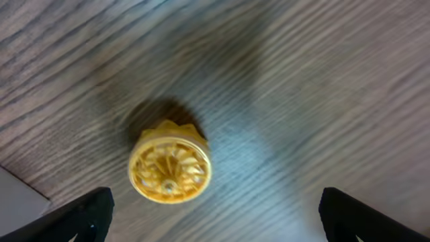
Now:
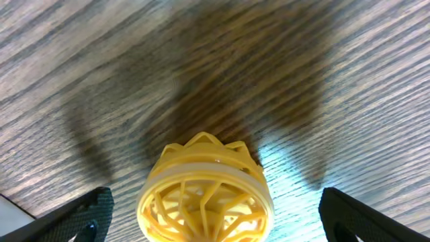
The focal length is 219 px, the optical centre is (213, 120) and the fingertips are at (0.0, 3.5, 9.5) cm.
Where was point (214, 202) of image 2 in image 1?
[174, 156]
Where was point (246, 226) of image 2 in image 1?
[194, 170]
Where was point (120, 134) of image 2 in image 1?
[112, 126]
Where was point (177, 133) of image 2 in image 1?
[150, 122]
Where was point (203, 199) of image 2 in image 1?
[167, 155]
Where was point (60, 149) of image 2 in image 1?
[70, 141]
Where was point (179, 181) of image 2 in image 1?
[152, 145]
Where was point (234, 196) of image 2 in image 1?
[186, 152]
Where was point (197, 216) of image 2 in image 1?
[165, 165]
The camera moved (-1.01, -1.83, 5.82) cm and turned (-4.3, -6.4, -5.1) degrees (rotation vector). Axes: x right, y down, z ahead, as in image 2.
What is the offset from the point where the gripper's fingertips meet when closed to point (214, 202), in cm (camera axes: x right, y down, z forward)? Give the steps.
Match in image 1: (174, 156)
Lens distortion: small
With the camera's turn undone = (174, 156) rotated by (4.3, 6.4, 5.1) degrees = (197, 136)
Shift in y = 136 − 202 = -66 px
Pixels from centre = 136 − 120 = 16 px
Depth = (focal length × move down − pixels from centre × move ahead) ÷ shift = (219 × (-1.83) − 16 × 5.82) ÷ (-66) = (-400.77 − 93.12) ÷ (-66) = -493.89 ÷ (-66) = 7.5 cm
Right of the camera = (x − centre x) × depth ÷ focal length = (214 − 213) × 7.5 ÷ 219 = 0.0 cm
Down from the camera = (y − centre y) × depth ÷ focal length = (202 − 120) × 7.5 ÷ 219 = 2.8 cm
Offset = (right, down, depth) − fingertips = (0.0, 2.8, 7.5) − (0.0, 3.5, 9.5) = (0.0, -0.7, -2.0) cm
Between the fingers? maybe
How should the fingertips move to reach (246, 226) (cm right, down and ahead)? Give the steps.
Match in image 1: (194, 170)
Lens distortion: small
With the camera's turn undone = (194, 170) rotated by (4.3, 6.4, 5.1) degrees = (215, 152)
Shift in y = 152 − 226 = -74 px
Pixels from centre = 152 − 120 = 32 px
Depth = (focal length × move down − pixels from centre × move ahead) ÷ shift = (219 × (-1.83) − 32 × 5.82) ÷ (-74) = (-400.77 − 186.24) ÷ (-74) = -587.01 ÷ (-74) = 7.9 cm
Right of the camera = (x − centre x) × depth ÷ focal length = (246 − 213) × 7.9 ÷ 219 = 1.2 cm
Down from the camera = (y − centre y) × depth ÷ focal length = (226 − 120) × 7.9 ÷ 219 = 3.8 cm
Offset = (right, down, depth) − fingertips = (1.2, 3.8, 7.9) − (0.0, 3.5, 9.5) = (1.2, 0.3, -1.6) cm
Between the fingers? yes
